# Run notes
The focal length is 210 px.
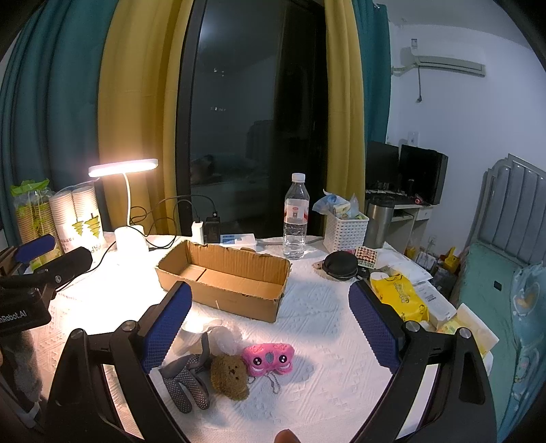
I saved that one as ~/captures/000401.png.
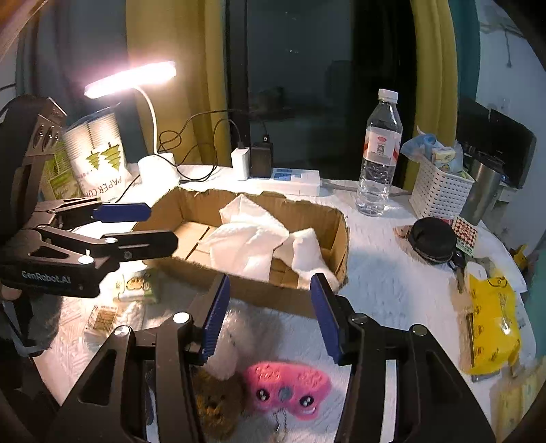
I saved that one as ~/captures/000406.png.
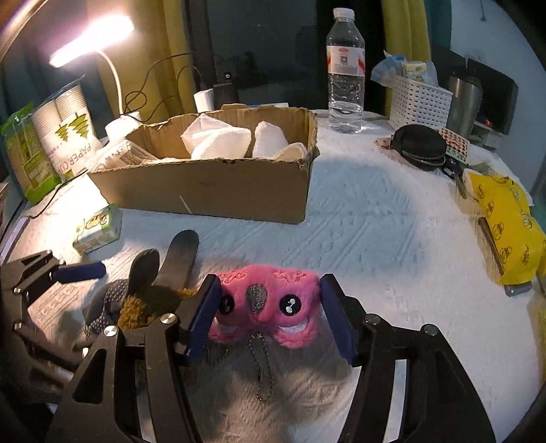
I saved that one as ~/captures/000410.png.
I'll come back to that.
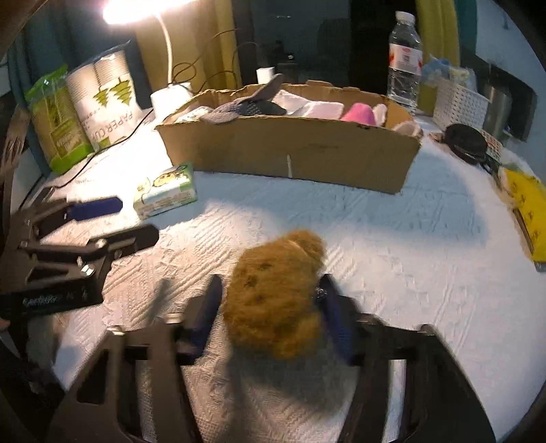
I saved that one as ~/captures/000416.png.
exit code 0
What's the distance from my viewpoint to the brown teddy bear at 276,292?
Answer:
90 millimeters
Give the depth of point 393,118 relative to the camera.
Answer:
197 millimeters
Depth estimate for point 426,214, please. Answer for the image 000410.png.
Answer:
174 millimeters
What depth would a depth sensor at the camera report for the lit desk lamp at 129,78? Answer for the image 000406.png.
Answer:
204 millimeters
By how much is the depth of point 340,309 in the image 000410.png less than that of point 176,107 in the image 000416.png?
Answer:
280 millimeters
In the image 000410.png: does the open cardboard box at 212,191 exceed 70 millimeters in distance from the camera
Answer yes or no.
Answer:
Yes
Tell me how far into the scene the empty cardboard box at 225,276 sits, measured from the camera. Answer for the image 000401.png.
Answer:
466 millimeters
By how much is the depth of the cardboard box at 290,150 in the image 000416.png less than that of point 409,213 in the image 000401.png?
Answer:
1224 millimeters
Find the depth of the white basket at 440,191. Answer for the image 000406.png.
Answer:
281 millimeters
